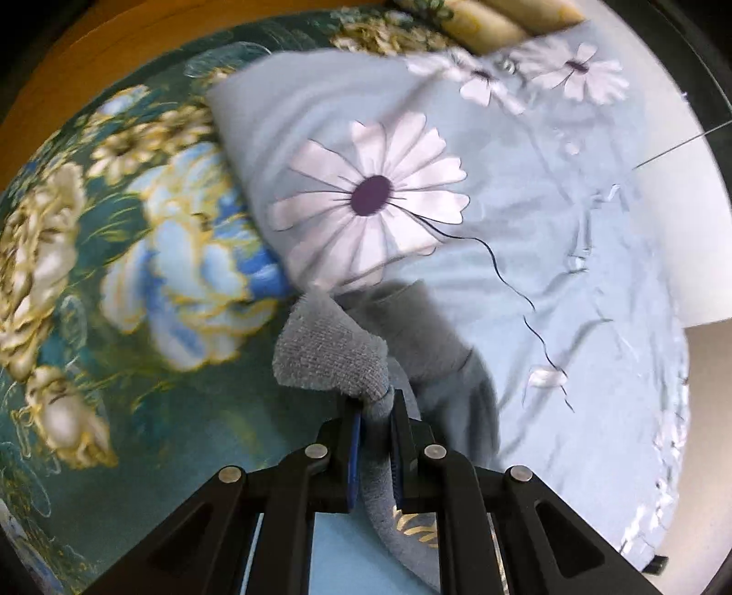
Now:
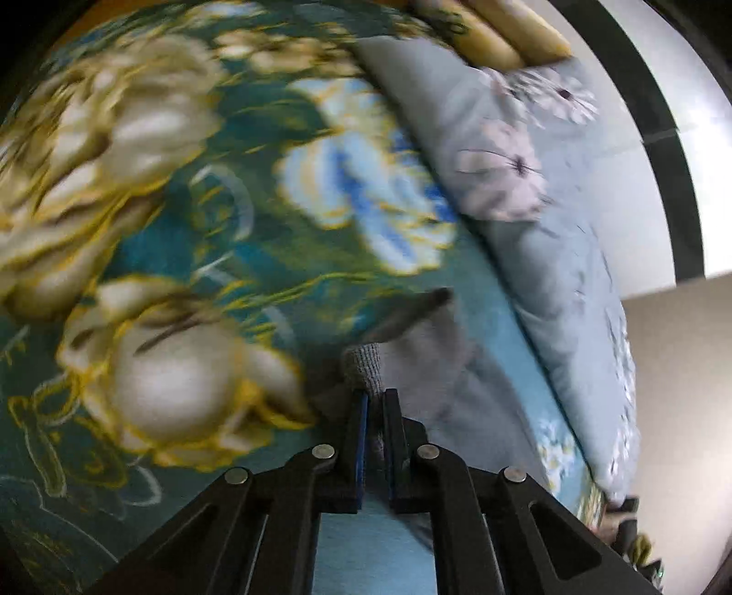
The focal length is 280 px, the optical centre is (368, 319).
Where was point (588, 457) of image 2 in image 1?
hidden
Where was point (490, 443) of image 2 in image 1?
hidden
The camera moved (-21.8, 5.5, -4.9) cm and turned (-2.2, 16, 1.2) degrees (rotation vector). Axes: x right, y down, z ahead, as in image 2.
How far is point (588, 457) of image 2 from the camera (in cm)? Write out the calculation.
Match in image 1: hidden, so can't triangulate
Depth by eye ≈ 34.9 cm
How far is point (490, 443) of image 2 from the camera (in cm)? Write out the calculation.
Match in image 1: hidden, so can't triangulate
Depth by eye ≈ 21.5 cm
